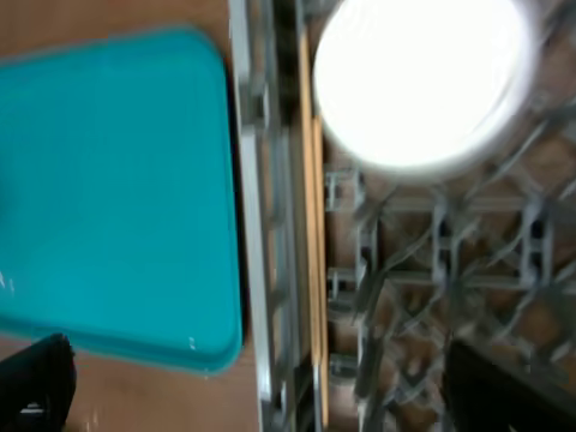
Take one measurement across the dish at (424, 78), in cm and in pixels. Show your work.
True size: about 9.6 cm
Edge pixels: (315, 90), (529, 90)
Size in the image = 529 - 315 = 214 px
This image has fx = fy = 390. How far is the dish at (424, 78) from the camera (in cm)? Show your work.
Distance = focal length * true size / size in the image = 390 * 9.6 / 214 = 17.5 cm
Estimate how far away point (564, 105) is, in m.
0.234
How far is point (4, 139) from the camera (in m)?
0.434
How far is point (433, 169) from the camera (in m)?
0.192
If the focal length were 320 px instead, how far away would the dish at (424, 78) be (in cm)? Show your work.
Distance = focal length * true size / size in the image = 320 * 9.6 / 214 = 14.4 cm
